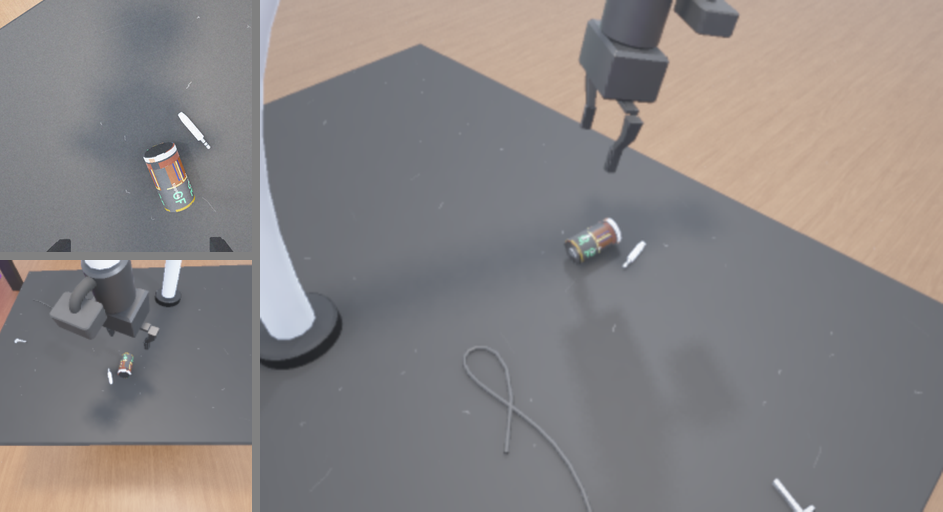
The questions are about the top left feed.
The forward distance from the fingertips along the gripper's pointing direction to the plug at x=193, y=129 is 11.3 centimetres.
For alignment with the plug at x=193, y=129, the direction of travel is right.
